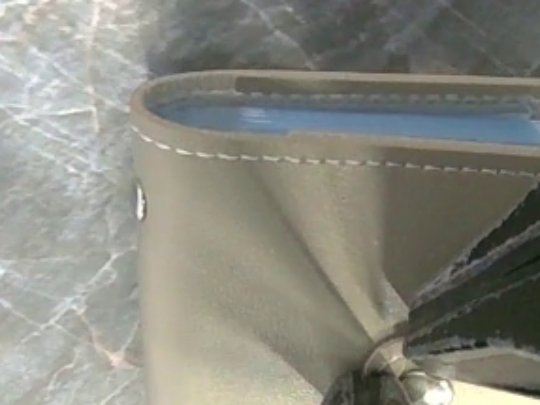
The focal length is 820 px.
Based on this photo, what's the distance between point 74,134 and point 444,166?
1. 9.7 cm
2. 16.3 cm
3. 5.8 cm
3.

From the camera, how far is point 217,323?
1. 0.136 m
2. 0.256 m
1.

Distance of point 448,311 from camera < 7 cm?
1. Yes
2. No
2.

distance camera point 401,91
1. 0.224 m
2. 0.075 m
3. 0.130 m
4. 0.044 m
3.

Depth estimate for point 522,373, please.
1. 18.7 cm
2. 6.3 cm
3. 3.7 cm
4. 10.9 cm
4.

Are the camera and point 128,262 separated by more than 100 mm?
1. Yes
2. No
1.

